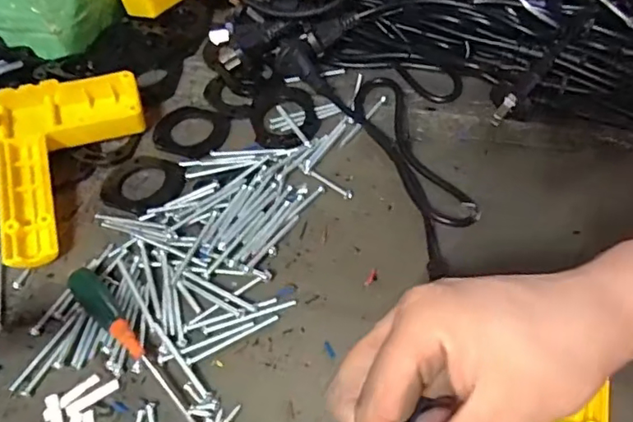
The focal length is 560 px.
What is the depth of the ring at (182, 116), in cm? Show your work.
Edge pixels: (153, 131), (230, 131)
True span ≈ 6.1 cm
Span in pixels = 230 - 153 = 77 px
Distance from the camera = focal length × true span / span in pixels = 560 × 6.1 / 77 = 44.4 cm
